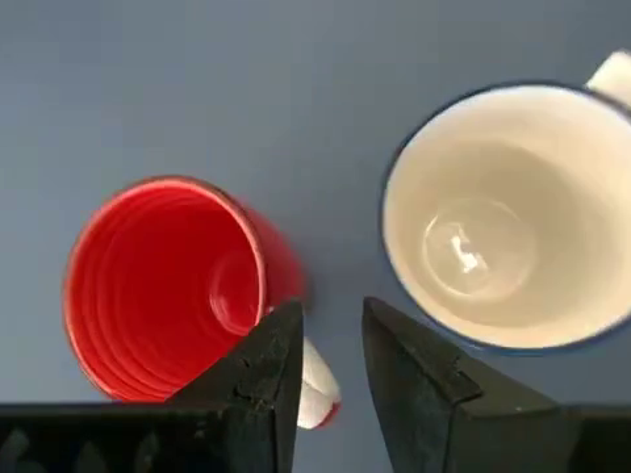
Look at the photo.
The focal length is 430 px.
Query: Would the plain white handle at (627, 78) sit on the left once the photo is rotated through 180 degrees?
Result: yes
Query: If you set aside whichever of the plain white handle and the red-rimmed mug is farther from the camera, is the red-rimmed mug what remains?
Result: no
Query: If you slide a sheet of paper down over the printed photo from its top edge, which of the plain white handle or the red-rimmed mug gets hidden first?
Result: the plain white handle
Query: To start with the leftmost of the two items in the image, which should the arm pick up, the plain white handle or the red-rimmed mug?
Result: the red-rimmed mug
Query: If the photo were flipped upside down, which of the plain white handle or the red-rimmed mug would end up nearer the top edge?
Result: the red-rimmed mug
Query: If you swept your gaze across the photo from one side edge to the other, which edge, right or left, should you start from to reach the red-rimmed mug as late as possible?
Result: right
